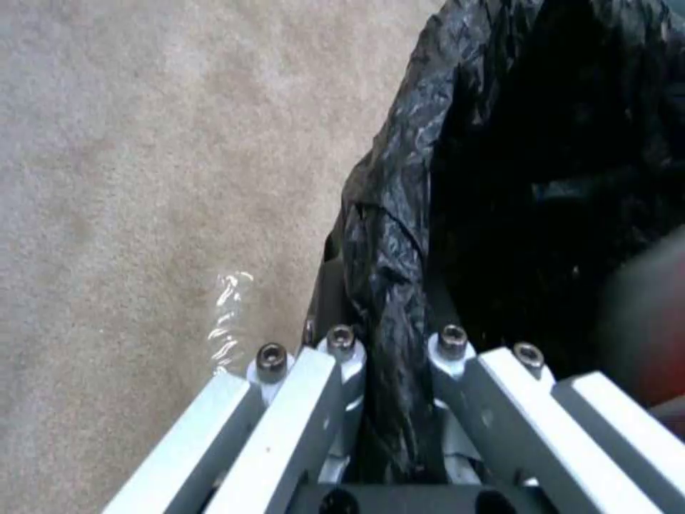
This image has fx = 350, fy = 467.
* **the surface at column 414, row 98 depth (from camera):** 4.9 in
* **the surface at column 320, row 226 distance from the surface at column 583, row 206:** 14.4 in
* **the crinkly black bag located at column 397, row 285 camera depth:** 3.8 in
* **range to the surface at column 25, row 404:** 11.7 in
